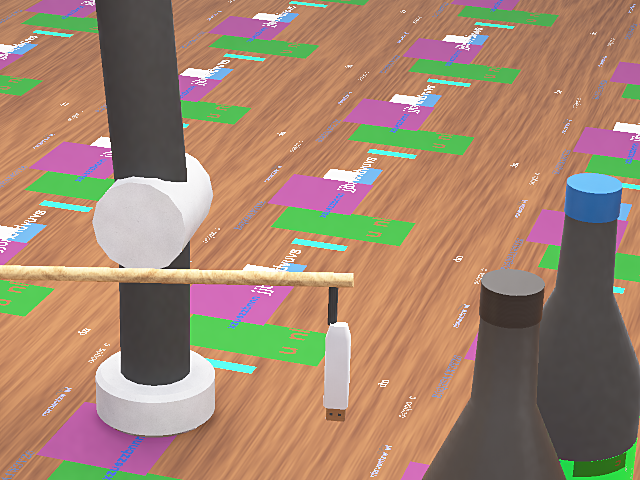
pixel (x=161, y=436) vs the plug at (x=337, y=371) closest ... the plug at (x=337, y=371)
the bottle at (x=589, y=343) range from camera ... 0.96 m
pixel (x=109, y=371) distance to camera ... 1.30 m
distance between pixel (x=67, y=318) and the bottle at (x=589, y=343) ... 0.61 m
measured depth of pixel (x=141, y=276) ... 0.73 m
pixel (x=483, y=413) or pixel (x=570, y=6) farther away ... pixel (x=570, y=6)
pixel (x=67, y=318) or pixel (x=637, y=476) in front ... pixel (x=637, y=476)
